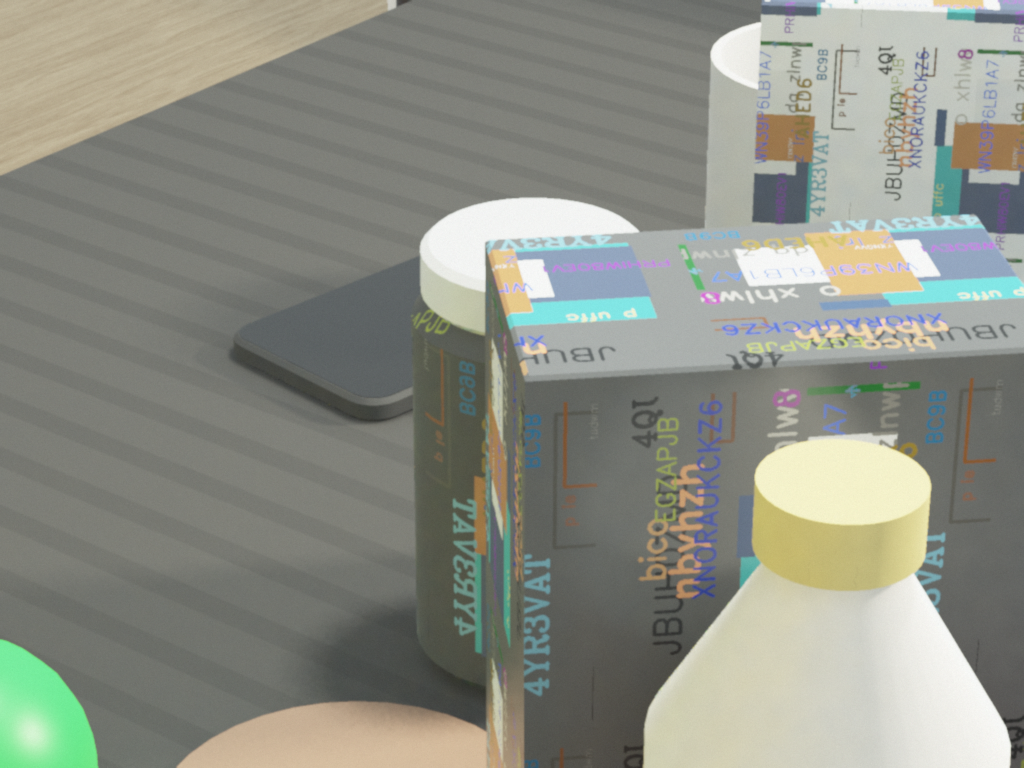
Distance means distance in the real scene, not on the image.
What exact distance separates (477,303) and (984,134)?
0.422 ft

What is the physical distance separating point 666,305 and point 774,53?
0.474 feet

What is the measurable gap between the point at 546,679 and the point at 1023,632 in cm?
9.6

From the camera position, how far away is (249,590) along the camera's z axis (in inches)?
30.49

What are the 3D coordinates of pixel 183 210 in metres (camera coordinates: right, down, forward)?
(-0.120, -0.063, 1.009)

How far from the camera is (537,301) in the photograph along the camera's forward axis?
0.54 metres

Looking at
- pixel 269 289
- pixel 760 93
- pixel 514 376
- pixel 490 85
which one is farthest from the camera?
pixel 490 85

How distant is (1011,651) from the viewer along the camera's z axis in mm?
552

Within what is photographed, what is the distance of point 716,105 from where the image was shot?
886mm

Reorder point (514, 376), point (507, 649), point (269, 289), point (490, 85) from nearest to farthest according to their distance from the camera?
1. point (514, 376)
2. point (507, 649)
3. point (269, 289)
4. point (490, 85)

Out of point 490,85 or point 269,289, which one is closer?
point 269,289

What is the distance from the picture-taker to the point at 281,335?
35.39 inches

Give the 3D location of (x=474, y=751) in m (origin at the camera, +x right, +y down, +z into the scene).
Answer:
(-0.009, 0.093, 0.698)

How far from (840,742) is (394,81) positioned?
0.69m

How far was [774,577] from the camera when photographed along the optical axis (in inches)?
18.83

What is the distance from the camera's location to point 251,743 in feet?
2.30

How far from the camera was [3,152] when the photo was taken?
330.0 cm

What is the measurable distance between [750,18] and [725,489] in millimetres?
692

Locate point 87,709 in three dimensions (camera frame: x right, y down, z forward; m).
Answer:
(-0.111, 0.085, 0.722)

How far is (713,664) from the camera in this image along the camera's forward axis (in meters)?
0.49

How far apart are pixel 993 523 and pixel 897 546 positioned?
7.5 centimetres

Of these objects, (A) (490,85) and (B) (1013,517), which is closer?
(B) (1013,517)
